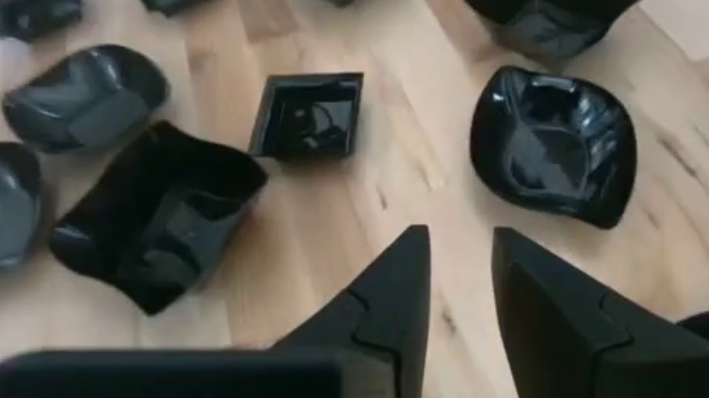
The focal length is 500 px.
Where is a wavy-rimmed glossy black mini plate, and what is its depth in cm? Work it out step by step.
Location: (143, 236)
Edge pixels: (113, 285), (199, 140)
Apparent size = sqrt((199 - 113)^2 + (285 - 140)^2) = 169 px
Real size: about 8.4 cm
Depth = focal length * real size / apparent size = 500 * 8.4 / 169 = 24.9 cm
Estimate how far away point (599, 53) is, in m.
0.328
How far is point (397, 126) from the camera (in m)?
0.309
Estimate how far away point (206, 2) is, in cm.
39.0
